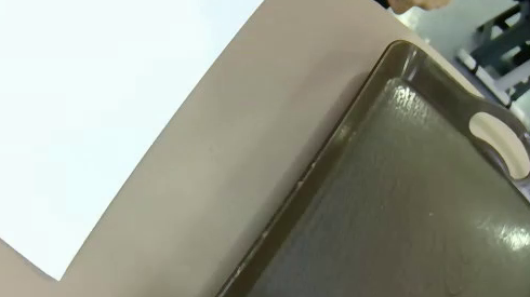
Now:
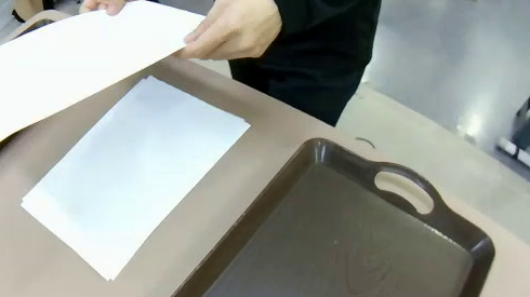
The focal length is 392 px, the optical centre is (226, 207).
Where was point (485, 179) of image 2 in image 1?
hidden
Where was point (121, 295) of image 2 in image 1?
out of view
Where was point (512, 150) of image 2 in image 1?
[471, 65]
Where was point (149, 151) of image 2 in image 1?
[113, 22]
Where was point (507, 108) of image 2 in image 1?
[467, 19]
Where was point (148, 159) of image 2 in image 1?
[112, 36]
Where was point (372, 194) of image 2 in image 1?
[463, 140]
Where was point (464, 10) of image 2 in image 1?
out of view
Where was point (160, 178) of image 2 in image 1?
[137, 74]
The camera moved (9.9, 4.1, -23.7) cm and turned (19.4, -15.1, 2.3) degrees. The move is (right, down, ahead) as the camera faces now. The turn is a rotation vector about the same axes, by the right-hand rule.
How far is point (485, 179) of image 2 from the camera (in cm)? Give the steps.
Match in image 1: hidden, so can't triangulate
Depth: about 141.0 cm
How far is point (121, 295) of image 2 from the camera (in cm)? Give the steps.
Match in image 1: out of view, so can't triangulate
Depth: about 45.2 cm
